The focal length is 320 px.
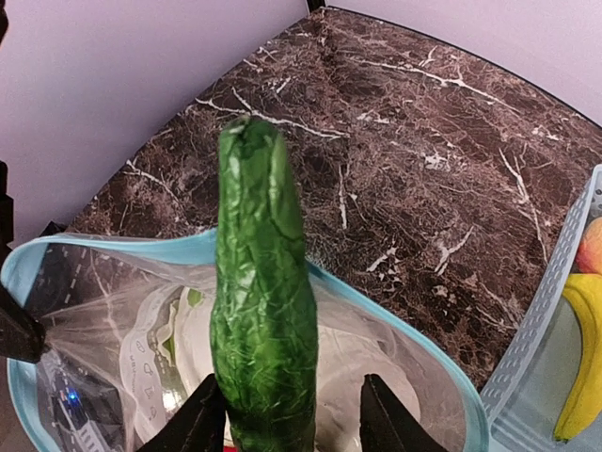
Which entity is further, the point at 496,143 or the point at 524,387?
the point at 496,143

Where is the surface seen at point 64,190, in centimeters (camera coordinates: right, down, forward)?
(-40.4, -6.4, 47.1)

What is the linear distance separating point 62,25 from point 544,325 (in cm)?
65.6

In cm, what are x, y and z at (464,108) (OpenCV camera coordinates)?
(23.8, -16.3, 38.3)

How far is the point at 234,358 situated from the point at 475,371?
11.15 inches

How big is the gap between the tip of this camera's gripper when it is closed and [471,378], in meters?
0.251

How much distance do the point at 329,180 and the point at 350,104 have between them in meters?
0.132

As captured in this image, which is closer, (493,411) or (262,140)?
(262,140)

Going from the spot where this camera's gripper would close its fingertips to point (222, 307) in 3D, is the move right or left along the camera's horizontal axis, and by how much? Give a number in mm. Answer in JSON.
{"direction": "left", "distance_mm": 17}

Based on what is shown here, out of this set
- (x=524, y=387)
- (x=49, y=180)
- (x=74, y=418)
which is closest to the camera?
(x=524, y=387)

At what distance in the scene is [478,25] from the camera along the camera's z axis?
0.399 metres

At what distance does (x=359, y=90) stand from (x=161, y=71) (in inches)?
13.11

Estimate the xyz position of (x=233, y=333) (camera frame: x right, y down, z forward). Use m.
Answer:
(-0.014, 0.025, 0.071)

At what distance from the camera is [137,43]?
422 millimetres

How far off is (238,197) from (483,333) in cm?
30.3

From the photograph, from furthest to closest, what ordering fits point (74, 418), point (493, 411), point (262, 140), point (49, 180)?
1. point (49, 180)
2. point (74, 418)
3. point (493, 411)
4. point (262, 140)

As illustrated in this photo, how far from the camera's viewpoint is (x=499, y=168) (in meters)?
0.335

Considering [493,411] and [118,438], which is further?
[118,438]

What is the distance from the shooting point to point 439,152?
364 mm

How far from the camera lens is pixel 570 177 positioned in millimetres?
303

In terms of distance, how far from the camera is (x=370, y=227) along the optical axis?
0.345 metres

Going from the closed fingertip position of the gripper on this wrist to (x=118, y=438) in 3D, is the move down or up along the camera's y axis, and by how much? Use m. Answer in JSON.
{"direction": "down", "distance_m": 0.206}

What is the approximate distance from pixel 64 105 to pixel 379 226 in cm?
49.1

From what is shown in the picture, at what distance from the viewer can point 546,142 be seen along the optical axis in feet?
1.086

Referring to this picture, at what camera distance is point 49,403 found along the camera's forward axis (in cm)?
33.0

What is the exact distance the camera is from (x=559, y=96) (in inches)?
14.47

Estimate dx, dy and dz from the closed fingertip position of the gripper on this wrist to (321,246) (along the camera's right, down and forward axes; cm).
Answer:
(3.1, -3.1, 25.5)
